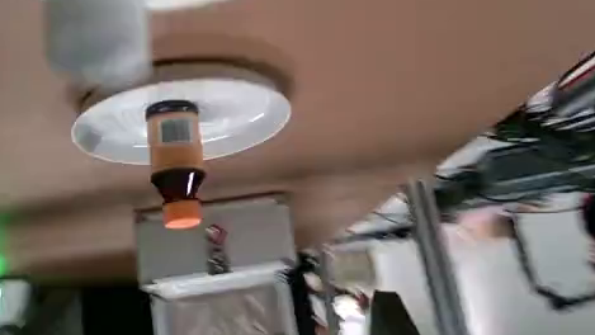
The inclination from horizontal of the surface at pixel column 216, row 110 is 0°.
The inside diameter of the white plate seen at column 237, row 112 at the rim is 174 millimetres.
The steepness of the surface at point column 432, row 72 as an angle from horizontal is 0°.
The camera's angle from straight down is 75°.
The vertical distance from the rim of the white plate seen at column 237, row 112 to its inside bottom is 15 millimetres.
